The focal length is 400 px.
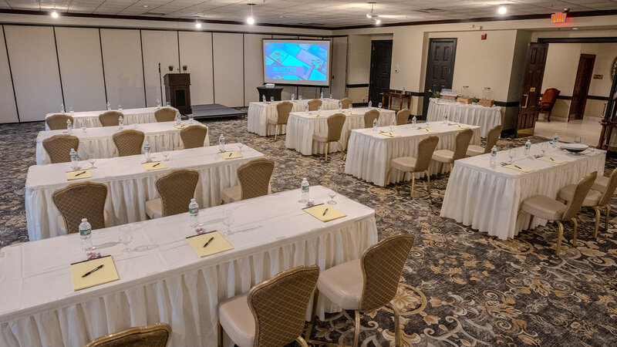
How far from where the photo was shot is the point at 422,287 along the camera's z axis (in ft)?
12.7

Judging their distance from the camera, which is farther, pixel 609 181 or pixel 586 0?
pixel 586 0

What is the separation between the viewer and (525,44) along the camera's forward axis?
10766 millimetres

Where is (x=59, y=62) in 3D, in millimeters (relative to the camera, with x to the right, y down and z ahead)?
(-7498, -3349, 11898)

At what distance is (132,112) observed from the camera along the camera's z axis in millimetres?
8758

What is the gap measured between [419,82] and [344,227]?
35.8ft

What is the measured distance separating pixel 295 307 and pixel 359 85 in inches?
587

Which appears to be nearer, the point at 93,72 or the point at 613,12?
the point at 613,12

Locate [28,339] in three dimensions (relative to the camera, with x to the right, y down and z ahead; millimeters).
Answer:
(-1514, 898, 2139)

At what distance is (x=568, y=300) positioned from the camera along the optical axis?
3.71 meters

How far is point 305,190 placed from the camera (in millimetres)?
3695

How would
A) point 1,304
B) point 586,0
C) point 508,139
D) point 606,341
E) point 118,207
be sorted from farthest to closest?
point 508,139 > point 586,0 > point 118,207 > point 606,341 > point 1,304

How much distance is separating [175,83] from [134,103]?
2456mm

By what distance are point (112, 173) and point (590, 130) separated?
1339cm

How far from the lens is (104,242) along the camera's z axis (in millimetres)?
2822

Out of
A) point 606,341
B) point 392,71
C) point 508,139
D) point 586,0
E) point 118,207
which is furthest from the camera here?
point 392,71

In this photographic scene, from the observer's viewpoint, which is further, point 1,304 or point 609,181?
point 609,181

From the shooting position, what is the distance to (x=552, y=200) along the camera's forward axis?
4.84 metres

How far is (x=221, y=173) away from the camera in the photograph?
201 inches

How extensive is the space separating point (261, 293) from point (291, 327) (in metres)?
0.42

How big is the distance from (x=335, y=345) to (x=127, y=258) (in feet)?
5.43

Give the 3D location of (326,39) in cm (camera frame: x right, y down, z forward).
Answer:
(70, -516, 1527)

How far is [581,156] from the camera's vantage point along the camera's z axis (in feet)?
18.4
